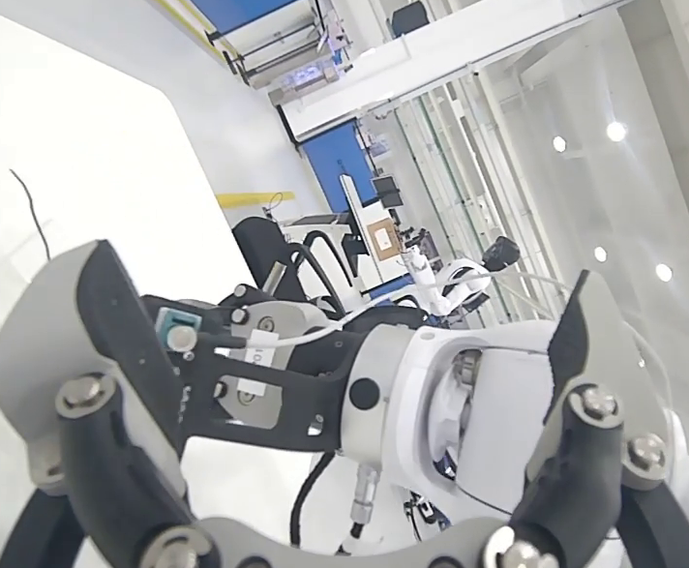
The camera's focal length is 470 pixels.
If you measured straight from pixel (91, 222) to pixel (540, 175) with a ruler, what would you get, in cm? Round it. My estimate is 596 centimeters.
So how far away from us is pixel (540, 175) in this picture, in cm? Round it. 559 centimeters, roughly.
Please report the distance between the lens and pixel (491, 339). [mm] About 223 millimeters.
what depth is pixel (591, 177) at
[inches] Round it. Roughly 192 inches.
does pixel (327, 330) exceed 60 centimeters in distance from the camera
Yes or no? No
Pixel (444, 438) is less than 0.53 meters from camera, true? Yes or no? Yes
